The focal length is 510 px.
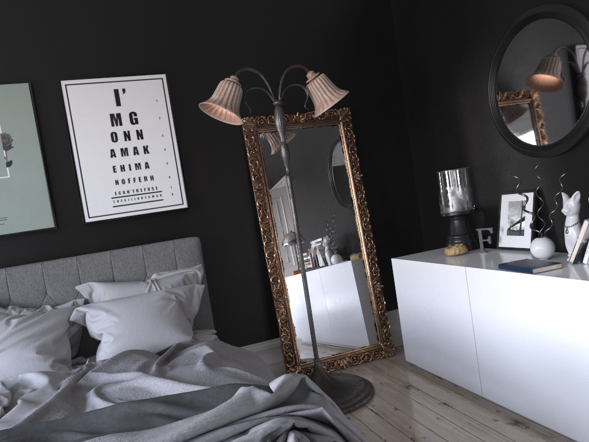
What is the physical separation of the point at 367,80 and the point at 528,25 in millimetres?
1606

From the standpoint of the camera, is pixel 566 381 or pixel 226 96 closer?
pixel 566 381

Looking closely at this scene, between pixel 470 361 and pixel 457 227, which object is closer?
pixel 470 361

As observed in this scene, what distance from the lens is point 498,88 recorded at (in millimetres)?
3529

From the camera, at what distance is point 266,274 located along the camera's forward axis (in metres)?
4.29

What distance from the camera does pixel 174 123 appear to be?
3989 mm

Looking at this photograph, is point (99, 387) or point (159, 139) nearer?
point (99, 387)

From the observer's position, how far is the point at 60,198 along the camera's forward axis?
3.78 metres

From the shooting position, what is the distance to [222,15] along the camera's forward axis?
4161 mm

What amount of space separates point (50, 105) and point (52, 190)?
0.63 m

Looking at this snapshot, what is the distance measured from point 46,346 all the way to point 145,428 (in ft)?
5.06

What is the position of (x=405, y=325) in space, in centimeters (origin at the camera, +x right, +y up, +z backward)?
(88, -74, -403)

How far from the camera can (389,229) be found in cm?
467

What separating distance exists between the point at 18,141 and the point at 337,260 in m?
2.61

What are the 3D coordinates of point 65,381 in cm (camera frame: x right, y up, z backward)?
(-115, -76, -257)

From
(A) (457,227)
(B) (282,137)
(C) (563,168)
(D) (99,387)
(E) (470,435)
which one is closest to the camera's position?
(D) (99,387)

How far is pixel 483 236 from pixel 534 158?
2.64 ft

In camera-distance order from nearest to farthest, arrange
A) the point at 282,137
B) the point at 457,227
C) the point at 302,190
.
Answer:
the point at 282,137, the point at 457,227, the point at 302,190

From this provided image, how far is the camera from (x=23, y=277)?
3.56 metres

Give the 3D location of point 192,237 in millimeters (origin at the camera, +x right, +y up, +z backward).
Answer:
(-794, -48, -3964)

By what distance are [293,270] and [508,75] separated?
215cm

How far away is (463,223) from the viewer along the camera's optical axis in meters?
3.88

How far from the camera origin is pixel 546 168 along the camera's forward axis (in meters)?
3.29
